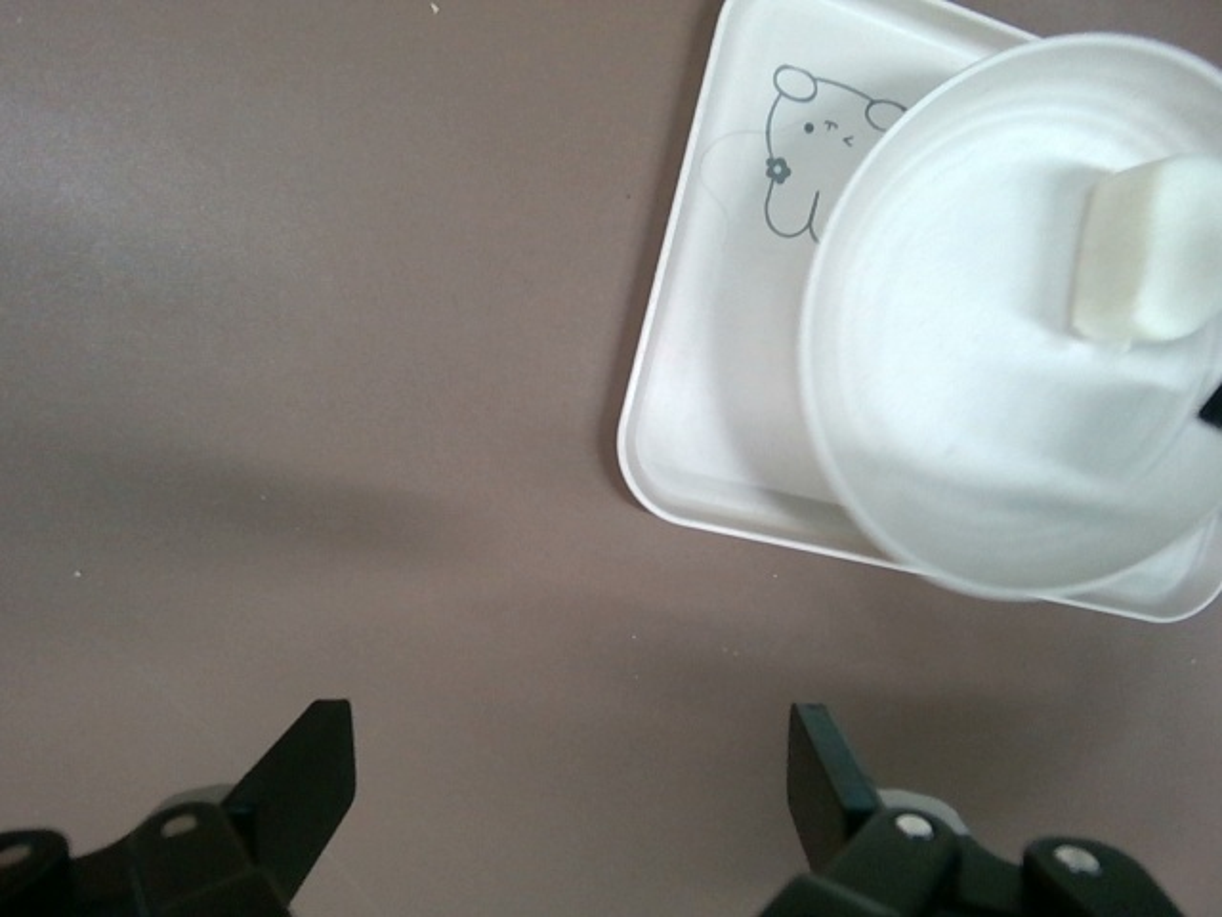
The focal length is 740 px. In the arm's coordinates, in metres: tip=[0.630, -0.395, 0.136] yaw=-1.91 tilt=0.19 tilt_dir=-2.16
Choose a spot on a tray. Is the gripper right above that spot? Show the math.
Tray: at (808, 77)
Going straight down, the gripper lands at: (527, 575)
Gap right in the picture ≈ 0.115 m
Gap up in the picture ≈ 0.194 m
Picture right, in the arm's axes = (cos(yaw), sin(yaw)) = (cos(-1.91), sin(-1.91)) = (-0.333, -0.943)
Picture up, in the arm's axes = (-sin(yaw), cos(yaw)) = (0.943, -0.333)
Move = gap right · picture right + gap up · picture up = 0.115 · (-0.333, -0.943) + 0.194 · (0.943, -0.333) = (0.145, -0.173) m
New position = tip + move = (0.630, -0.395) + (0.145, -0.173) = (0.775, -0.568) m
Distance to move = √(0.145² + (-0.173)²) = 0.226 m
Lined up (within 0.02 m)? 0.226 ≥ 0.02, so no
